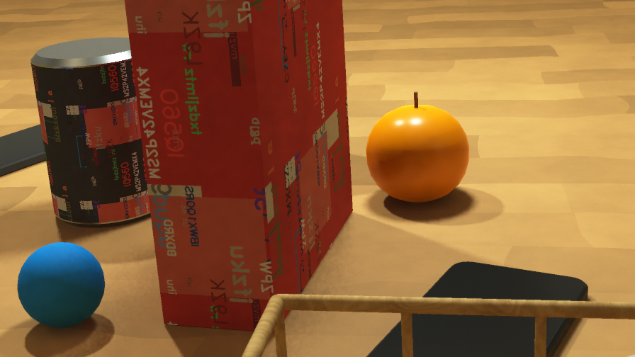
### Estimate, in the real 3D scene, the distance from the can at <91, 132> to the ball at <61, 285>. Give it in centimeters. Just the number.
15.2

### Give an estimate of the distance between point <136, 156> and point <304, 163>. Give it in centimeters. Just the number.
15.0

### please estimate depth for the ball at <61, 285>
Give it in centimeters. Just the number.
47.6

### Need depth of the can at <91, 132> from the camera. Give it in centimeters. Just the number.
60.4

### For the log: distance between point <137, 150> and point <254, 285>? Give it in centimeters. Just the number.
18.3

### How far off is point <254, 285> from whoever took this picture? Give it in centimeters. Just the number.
47.3

